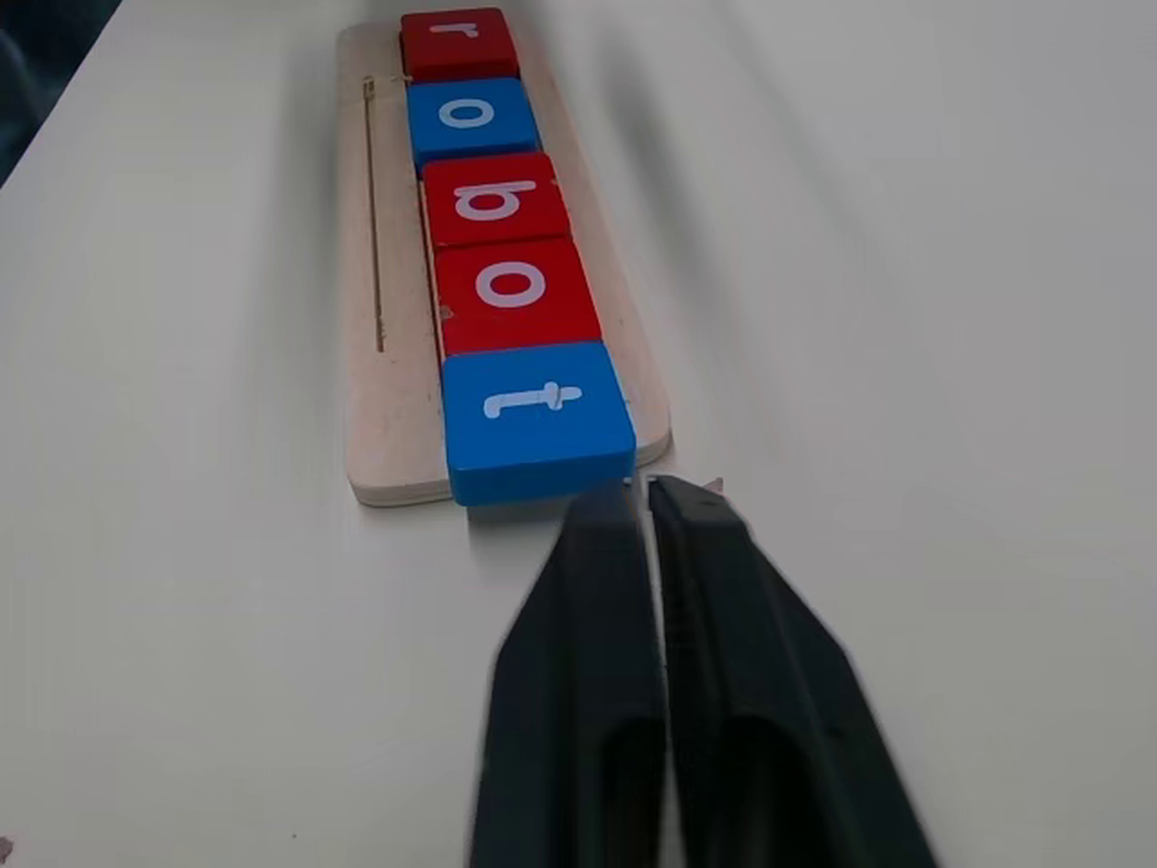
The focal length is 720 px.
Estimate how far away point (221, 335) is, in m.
0.16
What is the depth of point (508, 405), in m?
0.12
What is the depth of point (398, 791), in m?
0.11
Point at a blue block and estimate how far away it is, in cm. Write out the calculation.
Position in the image: (536, 415)
Edges: (446, 432), (626, 412)
Span in pixels = sqrt((626 - 446)**2 + (432 - 412)**2) = 181 px
True span ~ 3.0 cm
Distance from the camera = focal length * true span / span in pixels = 720 * 3.0 / 181 = 11.9 cm
